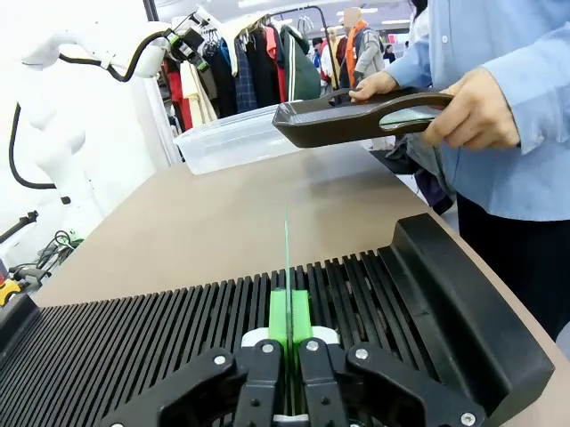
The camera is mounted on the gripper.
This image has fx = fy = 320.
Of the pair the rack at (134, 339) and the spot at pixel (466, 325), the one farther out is the rack at (134, 339).
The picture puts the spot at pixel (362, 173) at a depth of 51.5 cm.
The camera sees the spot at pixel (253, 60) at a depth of 174.6 cm.
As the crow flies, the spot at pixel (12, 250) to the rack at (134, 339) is 114.2 cm.
